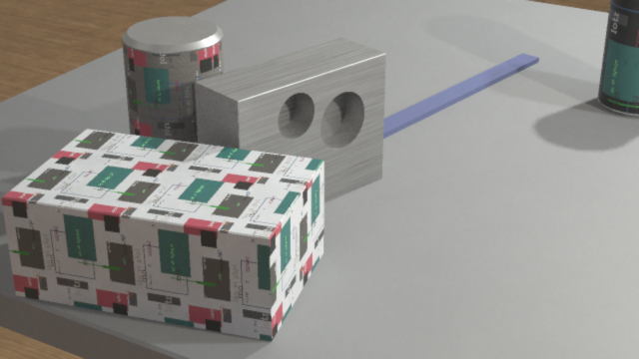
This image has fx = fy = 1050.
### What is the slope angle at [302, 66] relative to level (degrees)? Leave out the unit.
0

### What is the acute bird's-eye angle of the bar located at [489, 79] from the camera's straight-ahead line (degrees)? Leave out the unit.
41

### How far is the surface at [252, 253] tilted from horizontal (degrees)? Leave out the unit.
90

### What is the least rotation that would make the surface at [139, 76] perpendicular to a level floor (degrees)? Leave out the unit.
0

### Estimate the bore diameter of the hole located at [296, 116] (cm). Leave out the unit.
3.3

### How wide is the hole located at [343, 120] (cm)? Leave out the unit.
4.3

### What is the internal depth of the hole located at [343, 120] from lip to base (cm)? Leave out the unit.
1.9

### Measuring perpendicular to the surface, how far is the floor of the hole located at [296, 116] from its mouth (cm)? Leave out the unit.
1.9

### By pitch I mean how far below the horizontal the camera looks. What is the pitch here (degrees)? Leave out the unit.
27

